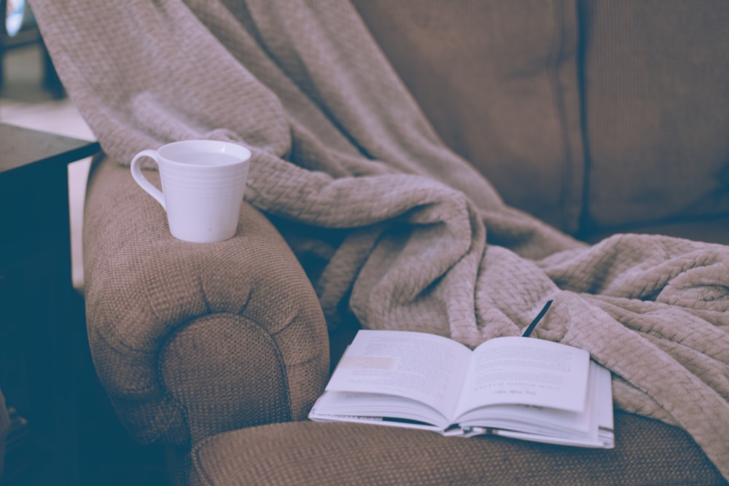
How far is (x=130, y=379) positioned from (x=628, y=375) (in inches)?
22.5

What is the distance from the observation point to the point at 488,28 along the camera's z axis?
1321 mm

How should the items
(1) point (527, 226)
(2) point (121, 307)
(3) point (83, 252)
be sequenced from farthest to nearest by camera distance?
1. (1) point (527, 226)
2. (3) point (83, 252)
3. (2) point (121, 307)

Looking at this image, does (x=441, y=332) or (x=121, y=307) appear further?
(x=441, y=332)

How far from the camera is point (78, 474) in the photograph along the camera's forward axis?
108cm

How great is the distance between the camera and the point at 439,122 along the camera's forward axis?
4.53 feet

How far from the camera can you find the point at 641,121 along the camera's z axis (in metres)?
1.39

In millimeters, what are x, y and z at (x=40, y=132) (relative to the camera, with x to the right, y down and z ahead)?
(-503, -171, 1050)

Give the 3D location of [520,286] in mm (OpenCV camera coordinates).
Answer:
(226, 63, 977)

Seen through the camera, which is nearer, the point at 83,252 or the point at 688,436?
the point at 688,436

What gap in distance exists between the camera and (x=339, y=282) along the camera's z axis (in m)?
1.04

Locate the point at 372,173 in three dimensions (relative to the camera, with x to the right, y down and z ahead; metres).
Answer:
(0.01, -0.12, 1.17)

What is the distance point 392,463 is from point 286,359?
0.17m

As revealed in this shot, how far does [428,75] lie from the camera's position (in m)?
1.34

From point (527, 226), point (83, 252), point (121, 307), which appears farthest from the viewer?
point (527, 226)

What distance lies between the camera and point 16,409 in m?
1.13

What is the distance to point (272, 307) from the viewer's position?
0.76 meters

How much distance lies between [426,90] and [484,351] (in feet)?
2.23

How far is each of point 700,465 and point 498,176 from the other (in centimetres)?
77

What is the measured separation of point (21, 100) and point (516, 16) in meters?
2.53

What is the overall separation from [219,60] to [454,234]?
0.46 m

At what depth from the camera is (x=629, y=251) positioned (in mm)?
1045
